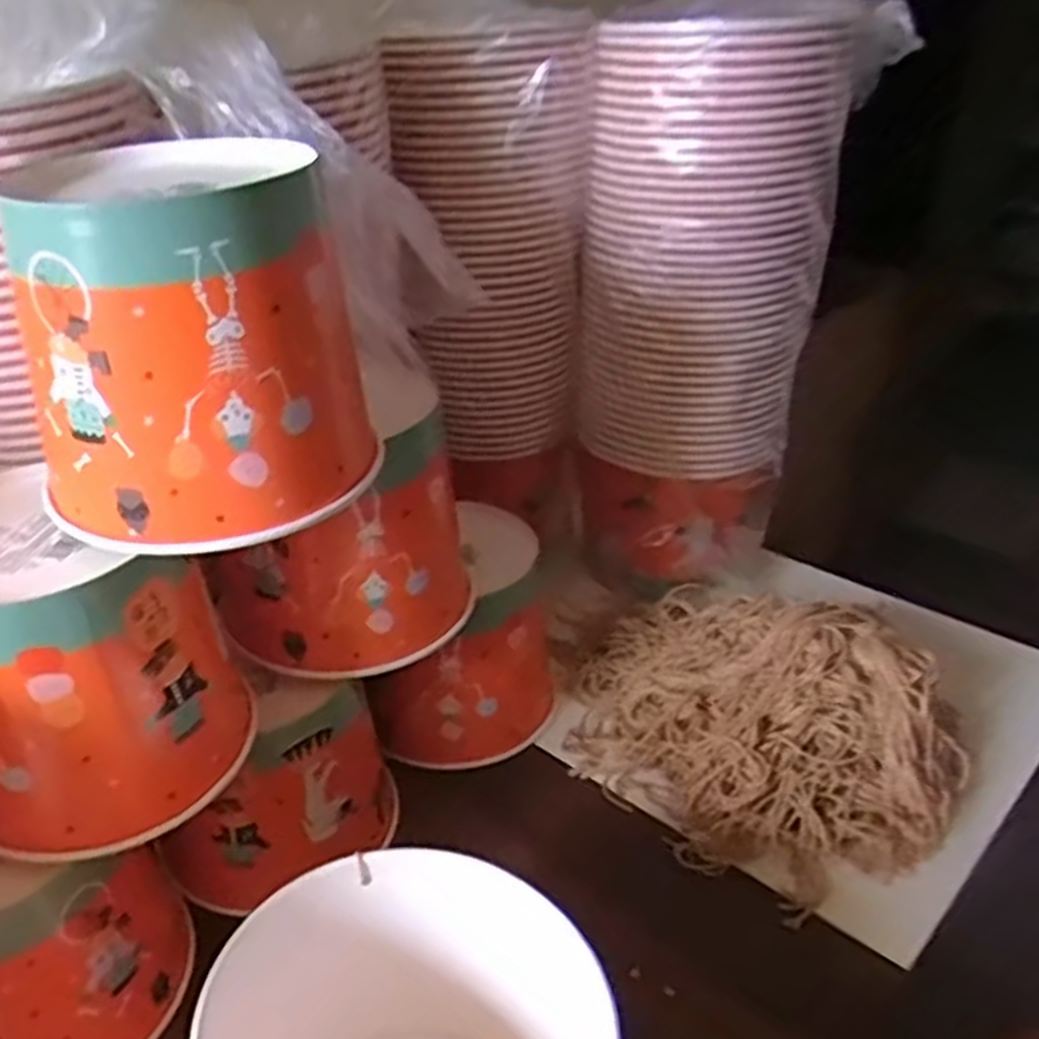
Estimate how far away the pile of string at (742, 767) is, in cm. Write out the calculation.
Edge pixels: (566, 751), (968, 751)
Actual size ~ 27.4 cm
Size in the image = 968 - 566 = 402 px
Focal length ~ 900 px
Depth = focal length * actual size / size in the image = 900 * 27.4 / 402 = 61.3 cm
